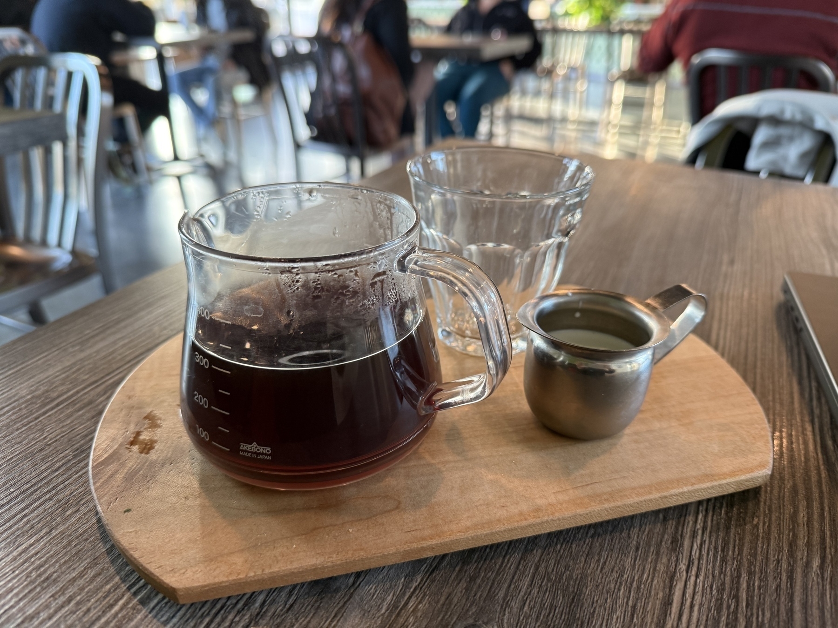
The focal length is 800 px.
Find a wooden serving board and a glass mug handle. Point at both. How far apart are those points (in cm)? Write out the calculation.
Wooden serving board: pixel (422, 491), depth ~ 32.1 cm
Glass mug handle: pixel (485, 323), depth ~ 30.6 cm
Gap in the image plane ~ 7.2 cm
Depth gap = 32.1 - 30.6 = 1.5 cm
Straight-line distance = sqrt(gap in the image plane**2 + depth gap**2) = sqrt(7.2**2 + 1.5**2) = 7.4 cm
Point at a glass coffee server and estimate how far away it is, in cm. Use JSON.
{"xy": [320, 334], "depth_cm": 30.9}
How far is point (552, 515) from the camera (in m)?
0.313
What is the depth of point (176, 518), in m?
0.308
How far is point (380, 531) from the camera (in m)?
0.306
